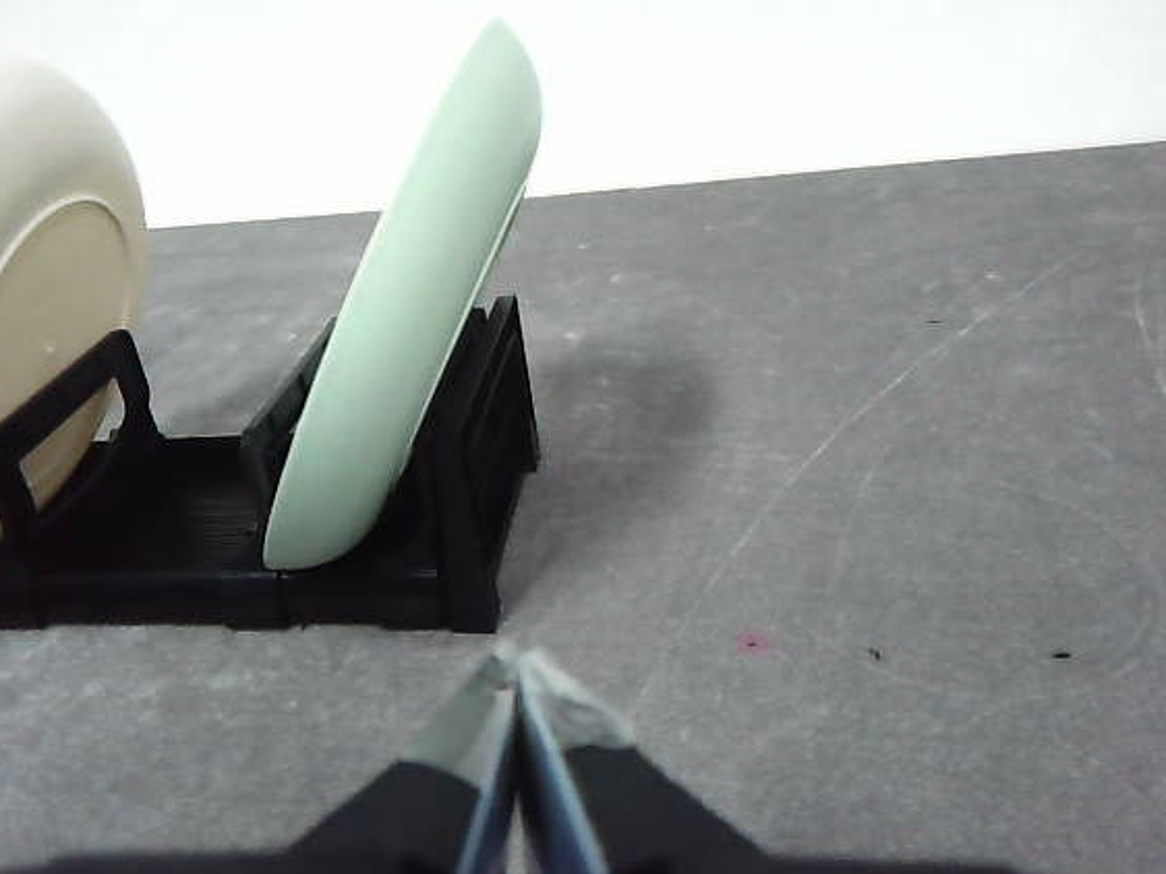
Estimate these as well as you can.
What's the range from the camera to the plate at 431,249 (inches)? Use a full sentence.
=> Looking through the camera, the plate at 431,249 is about 9.5 inches away.
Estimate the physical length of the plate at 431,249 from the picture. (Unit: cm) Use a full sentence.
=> Tip to tip, the plate at 431,249 measures about 17.1 centimetres.
